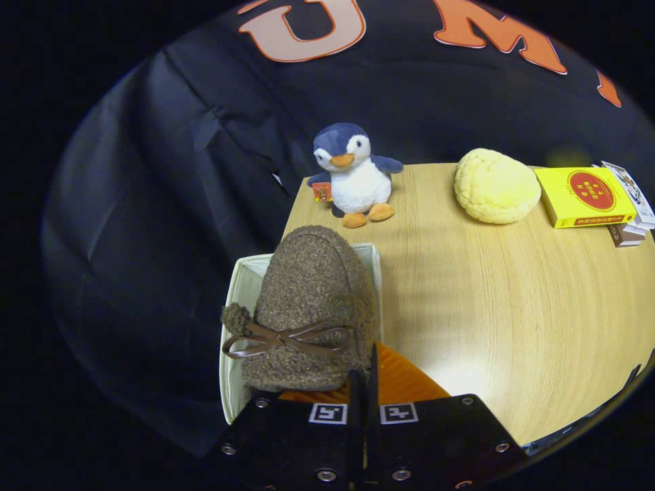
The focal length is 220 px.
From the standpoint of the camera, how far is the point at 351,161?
35.5 cm

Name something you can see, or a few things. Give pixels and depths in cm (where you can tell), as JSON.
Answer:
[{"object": "round light-wood table", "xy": [522, 320], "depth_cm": 24.0}, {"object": "thin brown leather bow", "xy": [287, 337], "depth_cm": 10.8}, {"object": "red circle", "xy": [584, 196]}, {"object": "white fabric storage box", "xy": [236, 378], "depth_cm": 20.8}, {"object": "yellow bun-shaped soft toy", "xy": [495, 185], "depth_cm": 28.0}]

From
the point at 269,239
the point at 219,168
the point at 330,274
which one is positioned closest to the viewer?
the point at 330,274

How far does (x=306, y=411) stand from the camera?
0.060 metres

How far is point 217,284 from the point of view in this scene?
70.3cm

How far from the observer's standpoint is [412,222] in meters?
0.426

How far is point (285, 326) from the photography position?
11.6 centimetres

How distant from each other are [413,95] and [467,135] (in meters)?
0.191

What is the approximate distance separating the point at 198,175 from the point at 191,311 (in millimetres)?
494

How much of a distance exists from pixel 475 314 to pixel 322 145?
0.410 m

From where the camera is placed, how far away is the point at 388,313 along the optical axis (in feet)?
1.122

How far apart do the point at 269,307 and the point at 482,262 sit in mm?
365

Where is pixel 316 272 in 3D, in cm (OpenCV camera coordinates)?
(-0.7, 1.8, 13.4)

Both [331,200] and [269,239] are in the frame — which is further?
[269,239]

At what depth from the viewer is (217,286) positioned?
0.703 m

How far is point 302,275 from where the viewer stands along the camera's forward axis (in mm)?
134

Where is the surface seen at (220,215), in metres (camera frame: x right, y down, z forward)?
(-0.388, -0.126, 0.738)

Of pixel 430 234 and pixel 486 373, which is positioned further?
pixel 430 234
